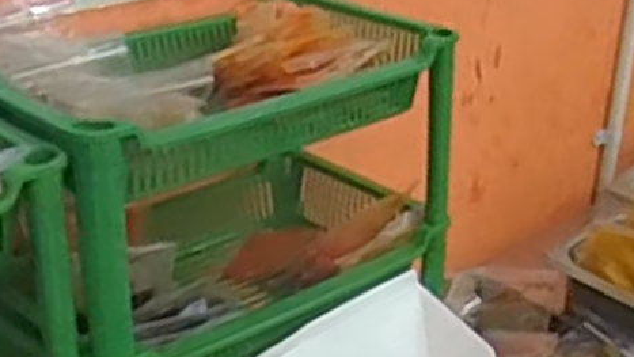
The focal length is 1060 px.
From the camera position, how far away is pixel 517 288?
1.03 meters

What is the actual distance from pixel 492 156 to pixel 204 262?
1.571 feet

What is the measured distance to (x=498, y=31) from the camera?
3.666 ft

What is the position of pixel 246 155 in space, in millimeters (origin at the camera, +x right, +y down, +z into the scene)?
(-46, -15, 709)

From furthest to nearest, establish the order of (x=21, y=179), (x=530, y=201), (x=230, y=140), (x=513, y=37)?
(x=530, y=201), (x=513, y=37), (x=230, y=140), (x=21, y=179)

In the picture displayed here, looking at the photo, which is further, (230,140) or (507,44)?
(507,44)

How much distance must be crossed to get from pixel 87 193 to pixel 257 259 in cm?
29.5

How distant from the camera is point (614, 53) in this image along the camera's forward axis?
1.33 meters

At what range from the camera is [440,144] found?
752 millimetres

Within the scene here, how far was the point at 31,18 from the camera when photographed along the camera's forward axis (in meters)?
0.71

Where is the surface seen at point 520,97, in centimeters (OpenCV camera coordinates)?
(23.4, -9.4, 120.2)

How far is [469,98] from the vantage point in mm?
1136

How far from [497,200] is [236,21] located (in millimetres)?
515

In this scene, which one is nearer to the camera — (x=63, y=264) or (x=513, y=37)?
(x=63, y=264)

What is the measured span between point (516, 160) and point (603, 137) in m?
0.20

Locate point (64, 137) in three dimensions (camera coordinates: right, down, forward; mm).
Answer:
(-129, -21, 564)

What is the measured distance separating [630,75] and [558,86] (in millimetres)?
164

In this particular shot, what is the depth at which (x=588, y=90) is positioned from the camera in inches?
51.89

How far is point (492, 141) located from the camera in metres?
1.19

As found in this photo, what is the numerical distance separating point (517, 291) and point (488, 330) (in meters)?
0.06

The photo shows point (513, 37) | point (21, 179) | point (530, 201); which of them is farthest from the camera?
point (530, 201)

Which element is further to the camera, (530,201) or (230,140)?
(530,201)

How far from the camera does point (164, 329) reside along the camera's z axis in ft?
2.25
